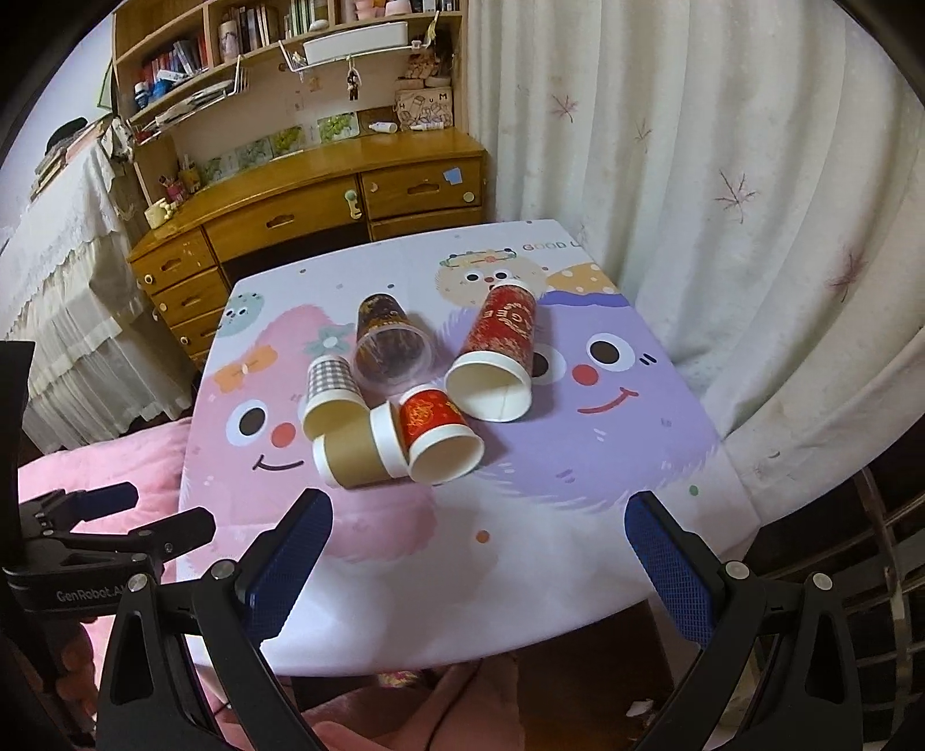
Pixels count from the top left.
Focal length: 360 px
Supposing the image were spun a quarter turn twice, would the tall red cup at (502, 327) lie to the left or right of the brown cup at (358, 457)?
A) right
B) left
B) left

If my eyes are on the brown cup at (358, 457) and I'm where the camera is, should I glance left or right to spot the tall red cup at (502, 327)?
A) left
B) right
B) right

